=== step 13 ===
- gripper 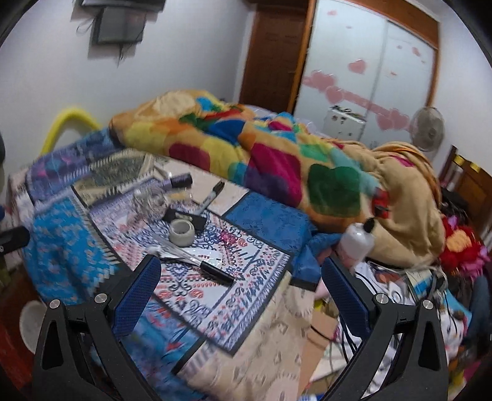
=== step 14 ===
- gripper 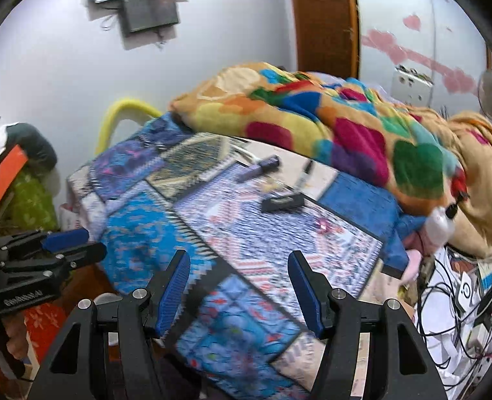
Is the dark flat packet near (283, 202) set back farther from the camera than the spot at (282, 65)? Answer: No.
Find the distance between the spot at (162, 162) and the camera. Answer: 47.1 centimetres.
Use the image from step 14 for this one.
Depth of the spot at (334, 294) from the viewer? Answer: 7.3 centimetres.
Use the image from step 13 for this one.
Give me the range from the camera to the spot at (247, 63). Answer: 230.3 centimetres.
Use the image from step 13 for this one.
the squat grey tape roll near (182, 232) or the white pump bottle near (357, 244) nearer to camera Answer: The squat grey tape roll.
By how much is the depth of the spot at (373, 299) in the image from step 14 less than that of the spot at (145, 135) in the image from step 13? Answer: 29.8 centimetres.
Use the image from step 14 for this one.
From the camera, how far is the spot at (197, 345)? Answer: 23.1 centimetres.
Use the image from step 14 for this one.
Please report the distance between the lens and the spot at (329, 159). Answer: 42.2 centimetres.
